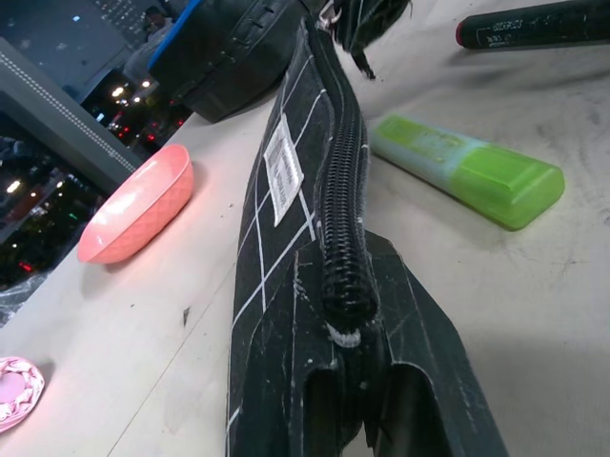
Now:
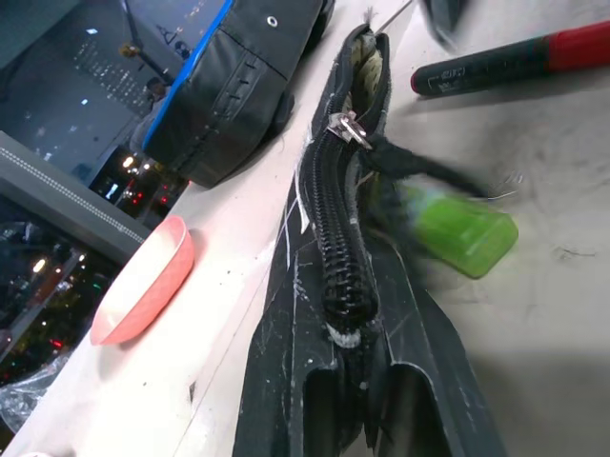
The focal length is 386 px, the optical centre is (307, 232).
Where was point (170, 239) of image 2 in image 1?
[169, 167]
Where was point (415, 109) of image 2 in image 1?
[456, 61]
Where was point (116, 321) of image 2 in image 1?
[107, 241]
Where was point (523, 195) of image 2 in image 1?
[571, 156]
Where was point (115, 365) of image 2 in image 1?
[101, 285]
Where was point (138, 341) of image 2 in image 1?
[128, 264]
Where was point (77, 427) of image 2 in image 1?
[58, 340]
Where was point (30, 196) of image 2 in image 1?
[16, 104]
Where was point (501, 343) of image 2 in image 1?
[534, 293]
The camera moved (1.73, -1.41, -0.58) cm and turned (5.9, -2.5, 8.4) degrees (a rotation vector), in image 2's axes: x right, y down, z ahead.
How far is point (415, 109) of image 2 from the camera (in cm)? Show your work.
Same point in image 1: (456, 61)
Lens distortion: small
Without the rotation = (456, 61) rotated by (-5.9, 2.5, -8.4) degrees = (446, 84)
Shift in x = 446 - 415 = 31 px
Pixels from centre = 446 - 307 = 139 px
Depth = (focal length × move right - pixels from centre × move ahead) / shift = (386 × 1.73 - 139 × (-0.58)) / 31 = (667.78 - (-80.62)) / 31 = 748.4 / 31 = 24.1 cm
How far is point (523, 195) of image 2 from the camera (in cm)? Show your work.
Same point in image 1: (571, 156)
Lens distortion: small
Without the rotation = (571, 156) rotated by (-5.9, 2.5, -8.4) degrees = (579, 156)
Shift in x = 579 - 523 = 56 px
Pixels from centre = 579 - 307 = 272 px
Depth = (focal length × move right - pixels from centre × move ahead) / shift = (386 × 1.73 - 272 × (-0.58)) / 56 = (667.78 - (-157.76)) / 56 = 825.54 / 56 = 14.7 cm
